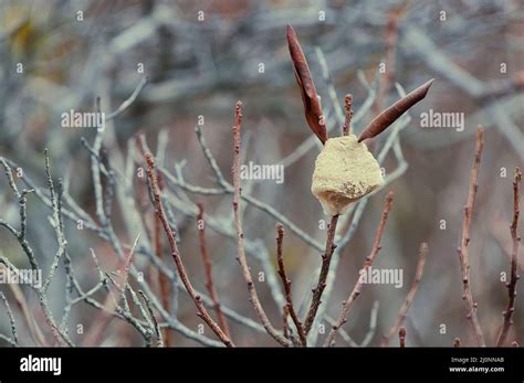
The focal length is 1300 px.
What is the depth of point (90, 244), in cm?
69.0
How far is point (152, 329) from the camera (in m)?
0.49
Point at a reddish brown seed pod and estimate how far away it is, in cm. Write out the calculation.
Location: (306, 87)
Edges: (287, 25), (323, 142)
Apparent size = √((323 - 287)² + (142 - 25)²) = 122 px
Real size ≈ 4.4 cm
Distance from the camera = focal length × real size / apparent size = 1300 × 4.4 / 122 = 46.9 cm
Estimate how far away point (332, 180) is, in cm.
46.7
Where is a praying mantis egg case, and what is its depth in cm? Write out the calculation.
Location: (344, 173)
Edges: (326, 213), (358, 142)
Apparent size = √((358 - 326)² + (213 - 142)²) = 78 px
Real size ≈ 2.8 cm
Distance from the camera = focal length × real size / apparent size = 1300 × 2.8 / 78 = 46.7 cm
